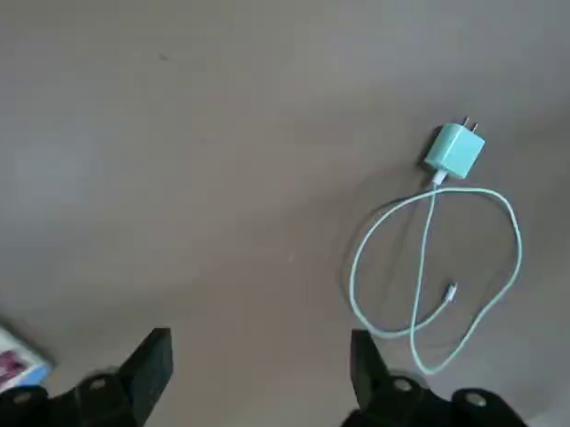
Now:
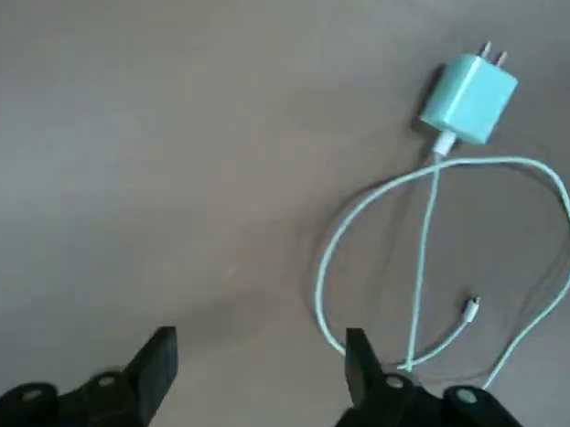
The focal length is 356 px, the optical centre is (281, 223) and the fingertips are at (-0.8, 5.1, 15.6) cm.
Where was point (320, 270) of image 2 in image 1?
[354, 261]
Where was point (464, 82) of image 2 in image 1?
[452, 140]
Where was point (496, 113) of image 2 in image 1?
[472, 160]
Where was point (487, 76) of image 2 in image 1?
[466, 137]
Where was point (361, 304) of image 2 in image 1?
[379, 287]
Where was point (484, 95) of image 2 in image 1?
[464, 148]
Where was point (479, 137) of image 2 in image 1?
[461, 174]
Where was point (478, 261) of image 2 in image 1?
[457, 257]
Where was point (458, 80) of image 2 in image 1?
[449, 139]
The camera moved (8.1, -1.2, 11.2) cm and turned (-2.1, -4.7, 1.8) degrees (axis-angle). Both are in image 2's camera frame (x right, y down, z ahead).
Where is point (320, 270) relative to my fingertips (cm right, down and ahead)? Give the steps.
Match in image 1: (354, 261)
Lens distortion: small
Without the rotation = (354, 261) rotated by (2.1, 4.7, -1.8) degrees = (386, 246)
Parallax in x = 386 - 320 = 66 px
Pixels from centre = 386 - 281 = 105 px
Depth = (focal length × move right - pixels from centre × move ahead) / parallax = (356 × 8.1 - 105 × 11.2) / 66 = (2883.6 - 1176) / 66 = 1707.6 / 66 = 25.9 cm
Right of the camera = (x - centre x) × depth / focal length = (320 - 281) × 25.9 / 356 = 2.8 cm
Down from the camera = (y - centre y) × depth / focal length = (270 - 223) × 25.9 / 356 = 3.4 cm
From the fingertips = (right, down, depth) - fingertips = (2.8, 3.4, 25.9) - (-0.8, 5.1, 15.6) = (3.6, -1.7, 10.3) cm
Between the fingers? no
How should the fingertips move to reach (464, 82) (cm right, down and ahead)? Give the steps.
Match in image 1: (452, 140)
Lens distortion: small
Without the rotation = (452, 140) rotated by (2.1, 4.7, -1.8) degrees = (488, 116)
Parallax in y = 116 - 82 = 34 px
Pixels from centre = 116 - 223 = -107 px
Depth = (focal length × move down - pixels from centre × move ahead) / parallax = (356 × (-1.2) - (-107) × 11.2) / 34 = (-427.2 - (-1198.4)) / 34 = 771.2 / 34 = 22.7 cm
Right of the camera ≈ 11.8 cm
Down from the camera ≈ -9.1 cm
From the fingertips = (right, down, depth) - fingertips = (11.8, -9.1, 22.7) - (-0.8, 5.1, 15.6) = (12.6, -14.2, 7.1) cm
Between the fingers? no
